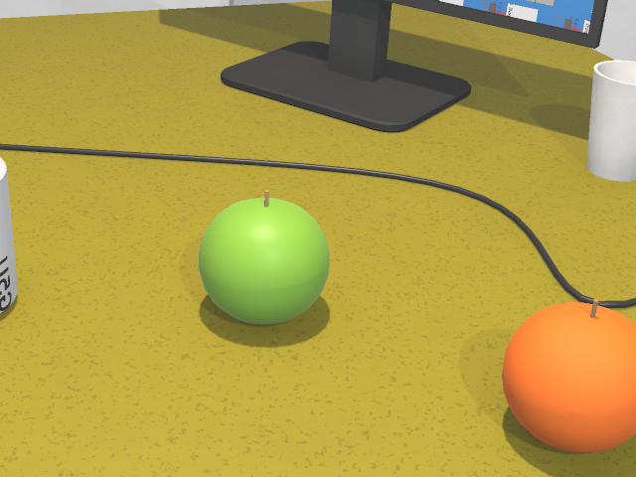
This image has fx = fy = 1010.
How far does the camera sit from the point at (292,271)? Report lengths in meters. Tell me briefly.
Roughly 0.589m from the viewpoint.

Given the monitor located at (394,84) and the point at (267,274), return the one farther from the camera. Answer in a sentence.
The monitor located at (394,84) is deeper.

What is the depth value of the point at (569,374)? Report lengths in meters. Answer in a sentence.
I'd estimate 0.497m.

